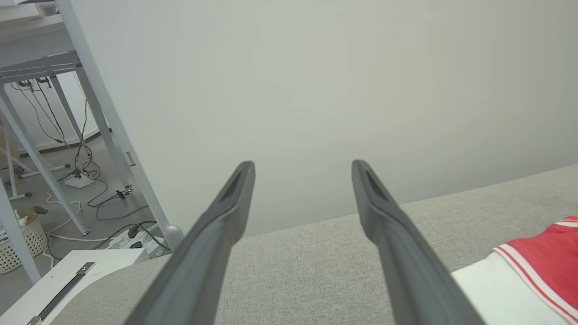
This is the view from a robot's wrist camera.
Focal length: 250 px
The spot at 428,96 is further than the spot at 345,249 by how much?
By about 17.5cm.
The spot at 262,199 is further than the spot at 133,109 by how much?
By about 10.9cm.
The spot at 276,177 is further than the spot at 374,86 by how much?
By about 8.7cm.
How far off is the spot at 470,111 from whoever took this picture?
The depth is 50.4cm.
In the actual world, the spot at 374,86 is how far from the spot at 428,96?
Somewhere around 11.8cm.
Distance between the spot at 470,111 and the spot at 345,249 please
Close to 43.0cm.
What is the direct line distance between the spot at 276,177 and the spot at 262,199?
Close to 7.1cm.
